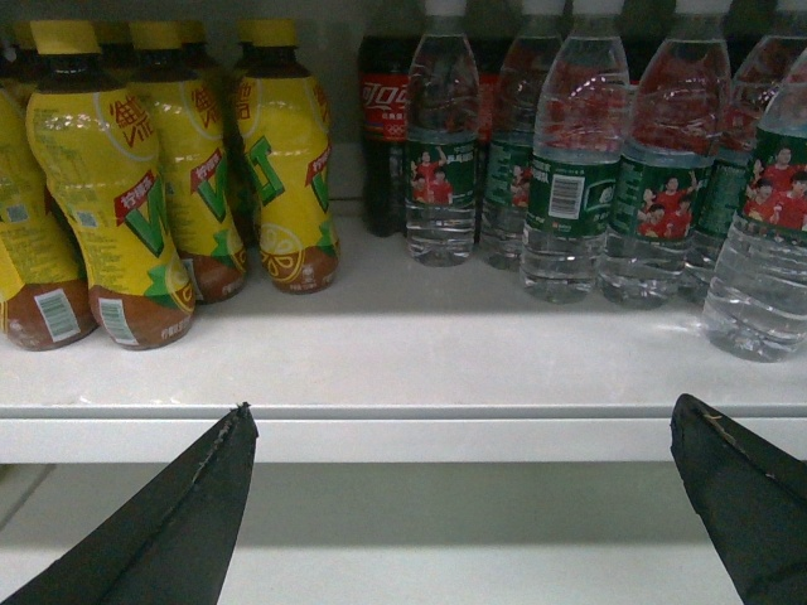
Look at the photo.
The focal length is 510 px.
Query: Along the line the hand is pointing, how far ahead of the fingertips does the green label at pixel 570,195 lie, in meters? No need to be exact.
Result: 0.29 m.
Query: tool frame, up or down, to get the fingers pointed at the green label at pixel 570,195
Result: Down.
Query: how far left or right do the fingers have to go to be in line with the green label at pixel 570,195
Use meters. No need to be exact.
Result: Right by 0.11 m.
